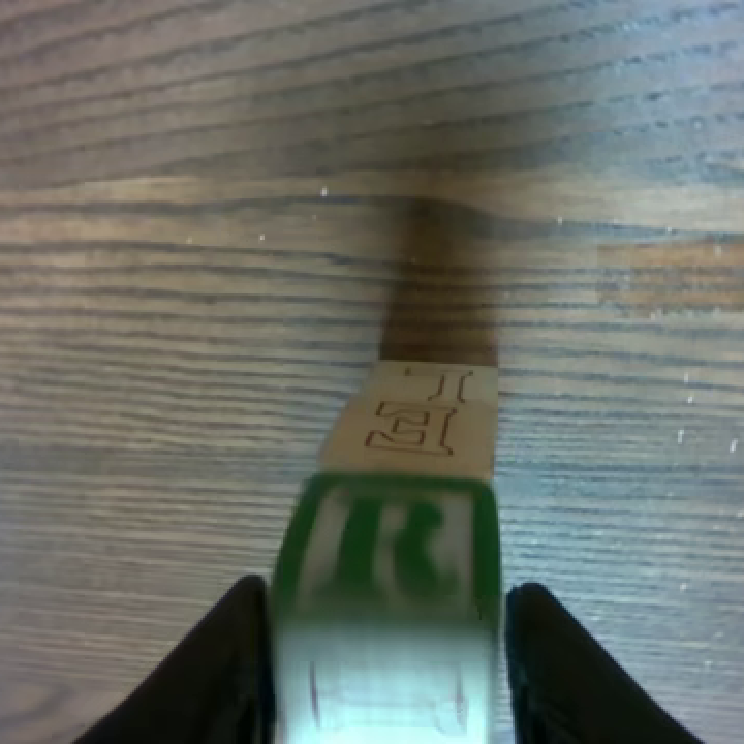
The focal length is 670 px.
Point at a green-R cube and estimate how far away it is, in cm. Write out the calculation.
Location: (385, 590)
Endpoints: (273, 608), (499, 608)
Size in pixels = 499 − 273 = 226 px
True size ≈ 2.8 cm
Depth = focal length × true size / size in pixels = 670 × 2.8 / 226 = 8.3 cm
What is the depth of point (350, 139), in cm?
15.3
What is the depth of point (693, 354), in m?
0.158
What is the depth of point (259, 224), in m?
0.162
